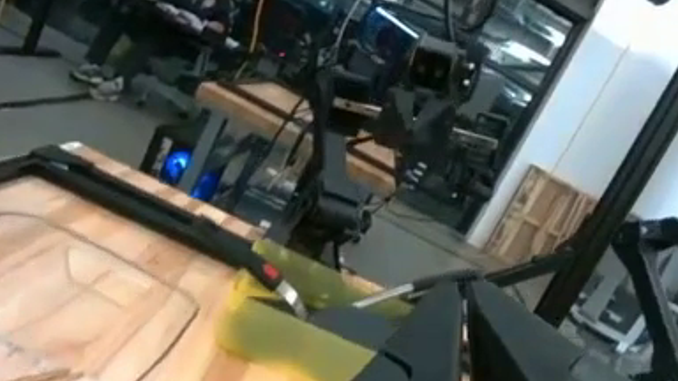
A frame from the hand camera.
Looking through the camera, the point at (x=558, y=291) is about 0.8 metres away.
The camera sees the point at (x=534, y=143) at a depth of 4.2 metres.
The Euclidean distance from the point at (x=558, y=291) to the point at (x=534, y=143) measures 3.6 metres.
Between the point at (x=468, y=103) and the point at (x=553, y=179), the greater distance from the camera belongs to the point at (x=553, y=179).
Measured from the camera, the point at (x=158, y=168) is 2.8 metres away.
